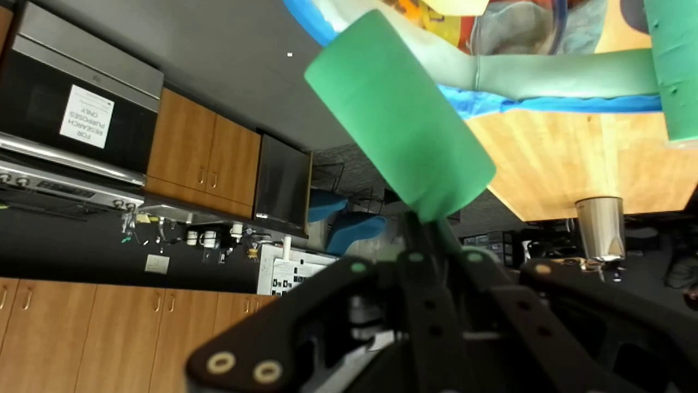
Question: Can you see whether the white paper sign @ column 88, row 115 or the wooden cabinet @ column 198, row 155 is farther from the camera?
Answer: The wooden cabinet.

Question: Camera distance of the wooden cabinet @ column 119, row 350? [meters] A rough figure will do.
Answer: 2.04 m.

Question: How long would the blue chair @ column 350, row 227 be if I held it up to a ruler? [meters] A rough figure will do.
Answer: 0.45 m.

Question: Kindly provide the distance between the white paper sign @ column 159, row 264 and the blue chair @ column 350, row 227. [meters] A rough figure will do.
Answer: 1.29 m.

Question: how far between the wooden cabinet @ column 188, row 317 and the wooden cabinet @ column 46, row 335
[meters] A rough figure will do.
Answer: 0.68 m.

